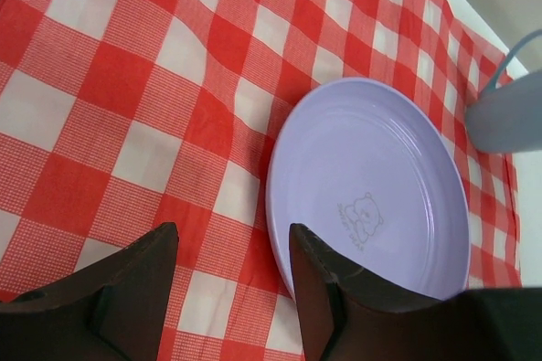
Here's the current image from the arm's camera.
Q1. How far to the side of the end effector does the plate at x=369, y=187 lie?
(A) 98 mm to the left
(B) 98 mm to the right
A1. B

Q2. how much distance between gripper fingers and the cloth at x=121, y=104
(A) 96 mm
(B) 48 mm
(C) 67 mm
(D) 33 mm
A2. A

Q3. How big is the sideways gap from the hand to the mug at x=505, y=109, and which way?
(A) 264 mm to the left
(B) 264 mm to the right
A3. B

